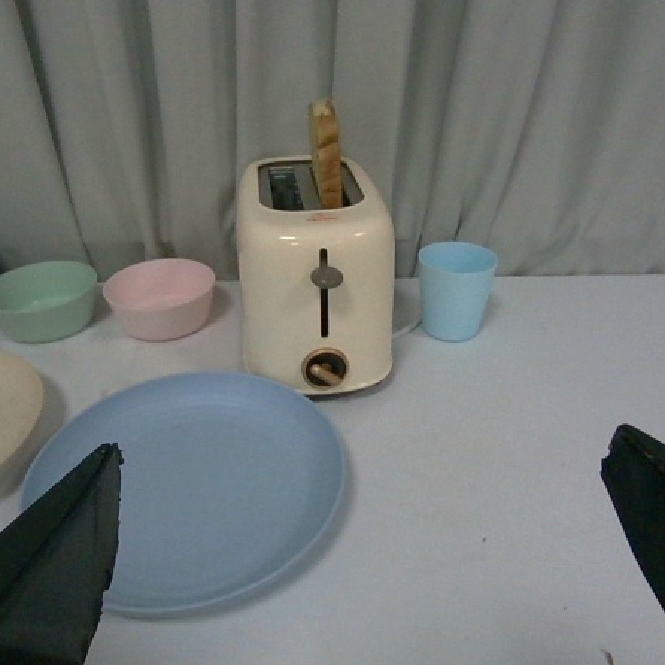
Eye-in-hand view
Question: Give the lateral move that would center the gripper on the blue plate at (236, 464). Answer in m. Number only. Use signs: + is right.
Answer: -0.05

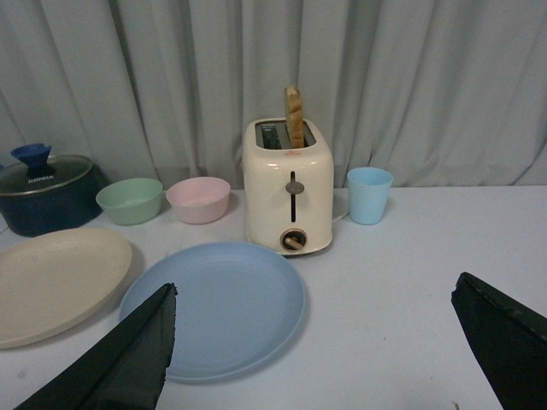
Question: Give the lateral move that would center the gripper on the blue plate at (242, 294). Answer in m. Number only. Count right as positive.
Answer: -0.05

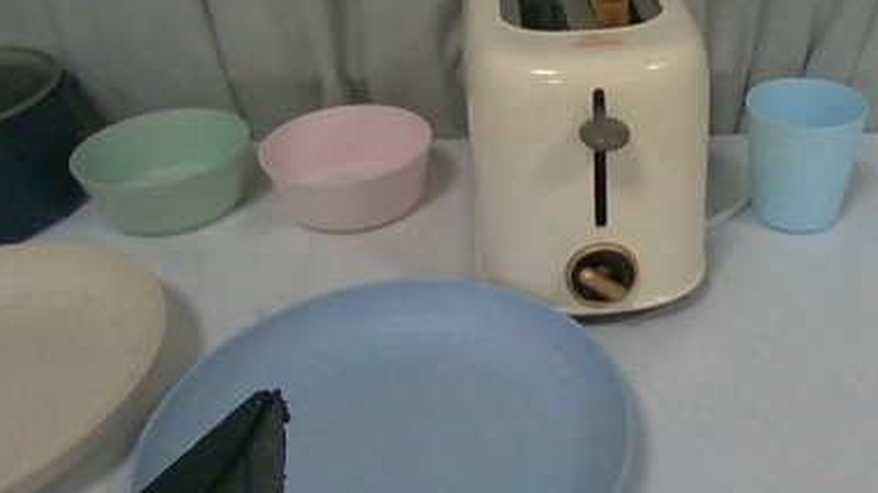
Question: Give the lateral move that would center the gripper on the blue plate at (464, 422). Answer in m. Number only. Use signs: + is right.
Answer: -0.05

